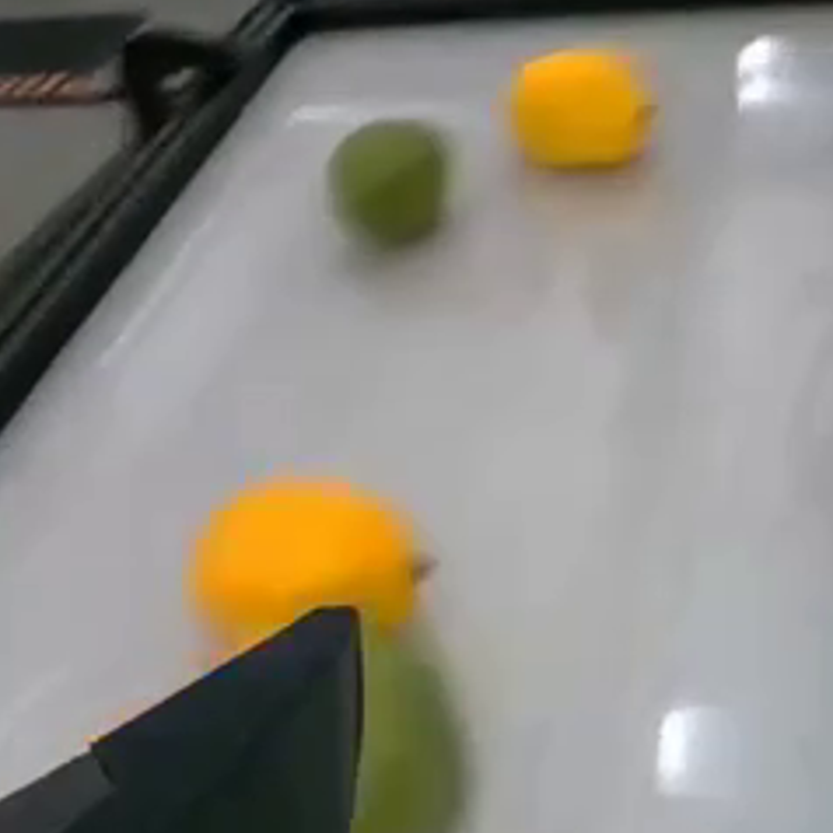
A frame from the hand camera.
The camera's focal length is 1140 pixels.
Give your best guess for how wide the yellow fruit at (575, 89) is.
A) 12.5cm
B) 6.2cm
B)

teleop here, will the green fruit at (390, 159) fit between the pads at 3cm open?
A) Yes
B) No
B)

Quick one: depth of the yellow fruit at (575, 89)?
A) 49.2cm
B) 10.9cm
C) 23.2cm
A)

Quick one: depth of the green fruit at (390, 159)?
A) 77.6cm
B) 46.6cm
B)

